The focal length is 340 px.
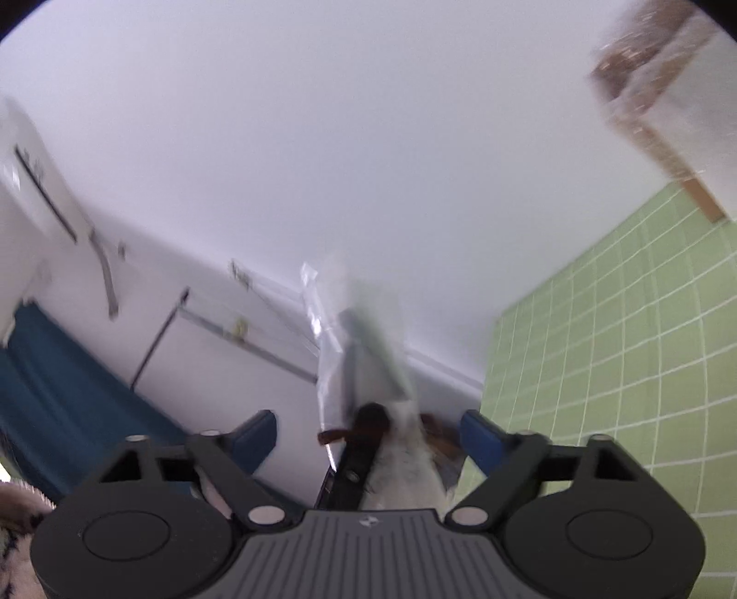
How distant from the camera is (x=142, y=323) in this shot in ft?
4.273

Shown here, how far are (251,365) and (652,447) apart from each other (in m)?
1.381

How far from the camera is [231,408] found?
1.324m

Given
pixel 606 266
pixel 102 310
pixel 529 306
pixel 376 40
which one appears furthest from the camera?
pixel 102 310

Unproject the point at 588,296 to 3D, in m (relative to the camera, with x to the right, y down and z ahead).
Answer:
(0.272, -0.043, 0.372)

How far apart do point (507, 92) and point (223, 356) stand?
4.510 feet

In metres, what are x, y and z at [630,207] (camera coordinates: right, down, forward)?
(0.313, -0.150, 0.311)

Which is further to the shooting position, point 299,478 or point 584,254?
point 299,478

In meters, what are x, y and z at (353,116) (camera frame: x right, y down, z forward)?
(-0.025, -0.266, 0.366)

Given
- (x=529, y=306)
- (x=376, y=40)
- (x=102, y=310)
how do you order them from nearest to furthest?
1. (x=376, y=40)
2. (x=529, y=306)
3. (x=102, y=310)

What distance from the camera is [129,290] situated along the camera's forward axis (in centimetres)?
130.6

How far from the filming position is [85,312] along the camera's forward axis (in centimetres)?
124.7

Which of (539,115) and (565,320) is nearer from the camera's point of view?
(539,115)

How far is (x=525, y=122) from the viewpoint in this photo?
0.954 feet

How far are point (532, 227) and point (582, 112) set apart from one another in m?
0.186

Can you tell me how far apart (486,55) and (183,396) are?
1.513m

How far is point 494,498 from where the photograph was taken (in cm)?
6.2

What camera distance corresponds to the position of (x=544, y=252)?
44.5cm

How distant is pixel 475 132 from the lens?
1.082 feet

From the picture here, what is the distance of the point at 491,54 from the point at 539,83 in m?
0.056

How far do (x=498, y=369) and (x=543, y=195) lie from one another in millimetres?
289

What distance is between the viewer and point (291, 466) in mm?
1341

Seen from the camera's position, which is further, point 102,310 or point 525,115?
point 102,310
